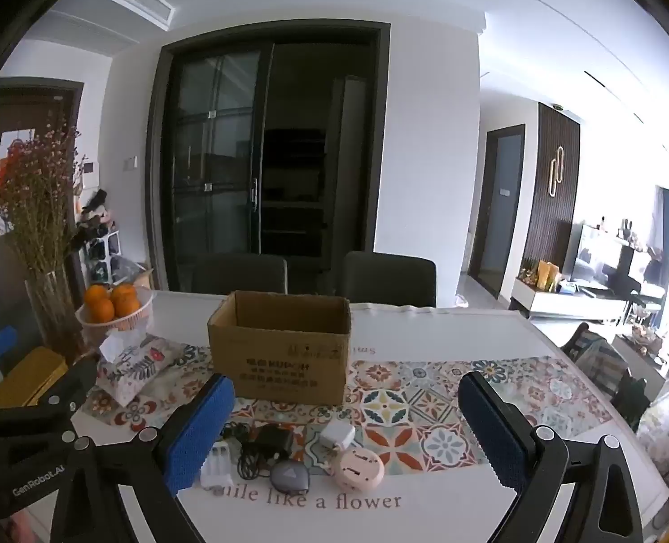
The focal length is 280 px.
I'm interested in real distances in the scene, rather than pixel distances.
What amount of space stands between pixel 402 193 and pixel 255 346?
4.513 ft

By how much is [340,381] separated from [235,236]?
1.554 m

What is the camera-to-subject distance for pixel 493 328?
74.1 centimetres

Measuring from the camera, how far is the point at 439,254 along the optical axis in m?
1.664

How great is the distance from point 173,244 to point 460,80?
2224 millimetres

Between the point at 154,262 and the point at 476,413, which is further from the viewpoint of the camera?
the point at 154,262

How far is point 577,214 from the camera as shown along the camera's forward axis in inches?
84.99

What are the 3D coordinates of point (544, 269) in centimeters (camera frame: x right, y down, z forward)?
(202.5, -7.1, 212.0)

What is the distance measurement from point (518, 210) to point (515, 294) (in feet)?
3.032

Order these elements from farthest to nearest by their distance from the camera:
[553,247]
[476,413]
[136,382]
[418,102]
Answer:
[553,247] > [418,102] > [136,382] > [476,413]

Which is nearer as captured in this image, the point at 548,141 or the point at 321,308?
the point at 321,308

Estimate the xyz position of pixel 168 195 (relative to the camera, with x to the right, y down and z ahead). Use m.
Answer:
(-1.172, -0.561, 1.649)

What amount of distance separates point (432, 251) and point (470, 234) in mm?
2261

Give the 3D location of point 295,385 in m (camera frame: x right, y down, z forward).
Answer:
(-0.067, 0.187, 0.427)

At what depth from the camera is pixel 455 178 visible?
1.504 m

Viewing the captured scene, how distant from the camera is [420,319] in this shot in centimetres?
78.2

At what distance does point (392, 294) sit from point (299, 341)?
0.672 metres

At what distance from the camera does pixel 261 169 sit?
1609 mm

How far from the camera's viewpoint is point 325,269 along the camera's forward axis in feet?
6.412

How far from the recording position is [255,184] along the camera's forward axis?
5.362 feet

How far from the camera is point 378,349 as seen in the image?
0.632 m

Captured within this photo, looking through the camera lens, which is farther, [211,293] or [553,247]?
[553,247]

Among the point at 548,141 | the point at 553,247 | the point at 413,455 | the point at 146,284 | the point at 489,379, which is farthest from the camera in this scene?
the point at 553,247
